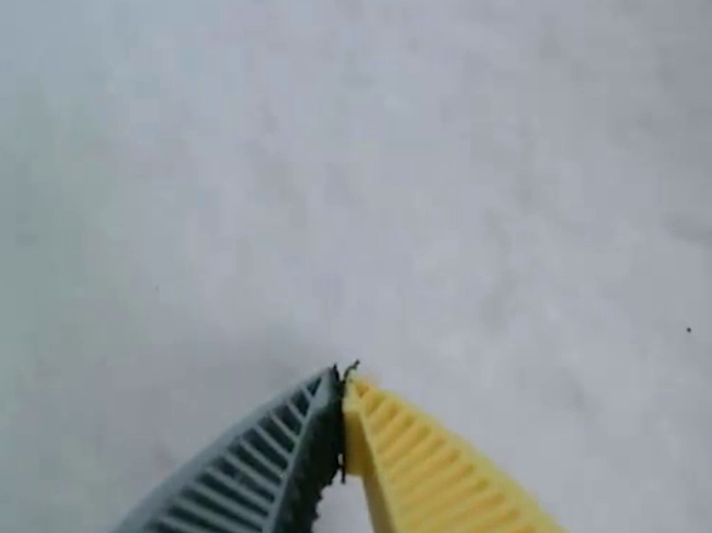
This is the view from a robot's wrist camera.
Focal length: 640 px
Q: From the camera's point of view, is the spot at (306, 272) more than 4 inches away?
A: Yep
Q: Camera-to-spot at (493, 280) range? Use inches.
A: 6.3 inches
Q: Camera-to-spot at (434, 157) range? Use inches.
A: 6.8 inches
Q: Is the spot at (672, 454) nearer the camera than the spot at (66, 321) is?
A: Yep
Q: The spot at (306, 272) to the spot at (493, 280), how far? Use inches.
A: 2.0 inches
Q: How far into the scene is the spot at (148, 482), counting from the camera? Use inches.
A: 6.7 inches
Q: Not the pixel distance, the real one: how far is the spot at (66, 321) from the spot at (148, 482)? Use inches.
A: 2.2 inches
